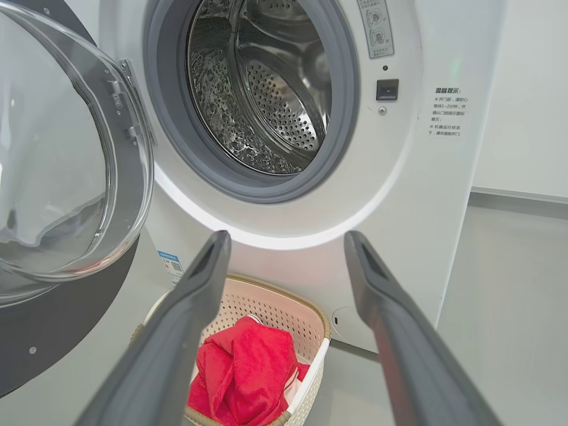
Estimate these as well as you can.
From where the picture was taken, the surface at (231,74) is about 672 millimetres away.
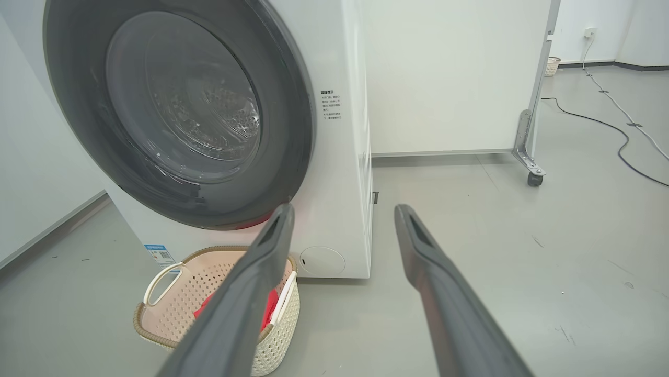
From where the picture was taken, the surface at (573,55) is about 2183 millimetres away.
